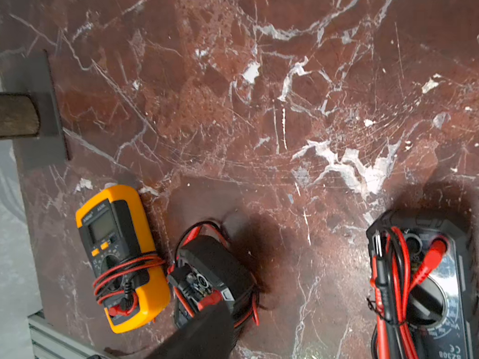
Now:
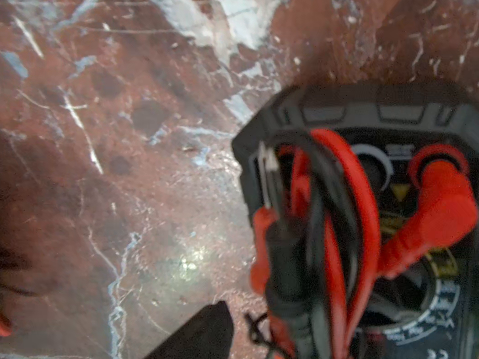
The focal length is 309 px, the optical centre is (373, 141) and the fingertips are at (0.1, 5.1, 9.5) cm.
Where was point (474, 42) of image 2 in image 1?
[463, 192]
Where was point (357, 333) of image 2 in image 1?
[416, 329]
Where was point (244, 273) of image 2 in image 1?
[365, 305]
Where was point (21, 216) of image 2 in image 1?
[273, 264]
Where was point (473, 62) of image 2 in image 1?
[464, 200]
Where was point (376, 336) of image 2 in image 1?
[424, 332]
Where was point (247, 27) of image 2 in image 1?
[373, 186]
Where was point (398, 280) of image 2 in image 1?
[430, 298]
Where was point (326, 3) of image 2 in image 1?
[403, 177]
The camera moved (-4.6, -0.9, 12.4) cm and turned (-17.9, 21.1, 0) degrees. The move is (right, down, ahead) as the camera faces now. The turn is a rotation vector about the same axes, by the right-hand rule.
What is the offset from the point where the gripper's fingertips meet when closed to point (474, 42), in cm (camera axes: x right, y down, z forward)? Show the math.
Same point in image 1: (463, 192)
Lens distortion: small
Without the rotation = (463, 192) rotated by (17.9, -21.1, 0) degrees = (346, 93)
Shift in x = 346 - 474 = -128 px
Pixels from centre = 346 - 373 = -27 px
Depth = (focal length · move right - pixels from centre · move ahead) / shift = (309 · (-4.6) - (-27) · 12.4) / (-128) = (-1421.4 - (-334.8)) / (-128) = -1086.6 / (-128) = 8.5 cm
Right of the camera ≈ 2.8 cm
Down from the camera ≈ -2.5 cm
From the fingertips = (right, down, depth) - fingertips = (2.8, -2.5, 8.5) - (0.1, 5.1, 9.5) = (2.7, -7.6, -1.0) cm
Between the fingers? no
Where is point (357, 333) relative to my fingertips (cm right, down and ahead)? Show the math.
Same point in image 1: (416, 329)
Lens distortion: small, but non-square pixels can throw off triangulation
Estimated depth ≈ 9.4 cm
Right of the camera ≈ -0.5 cm
Down from the camera ≈ 5.5 cm
From the fingertips = (right, down, depth) - fingertips = (-0.5, 5.5, 9.4) - (0.1, 5.1, 9.5) = (-0.6, 0.4, -0.1) cm
Between the fingers? yes
